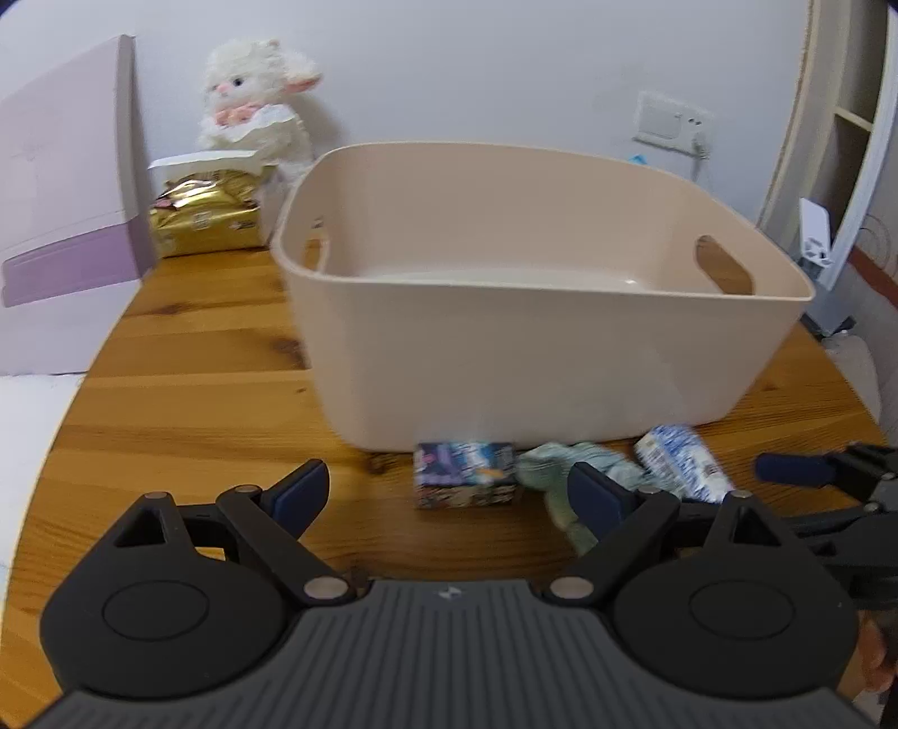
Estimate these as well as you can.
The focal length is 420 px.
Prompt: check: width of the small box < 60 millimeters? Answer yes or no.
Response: yes

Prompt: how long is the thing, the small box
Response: 49 millimeters

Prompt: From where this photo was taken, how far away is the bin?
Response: 160 millimeters

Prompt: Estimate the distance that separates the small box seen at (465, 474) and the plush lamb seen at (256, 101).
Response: 474 millimeters

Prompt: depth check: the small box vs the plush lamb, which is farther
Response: the plush lamb

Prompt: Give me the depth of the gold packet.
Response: 357 millimeters

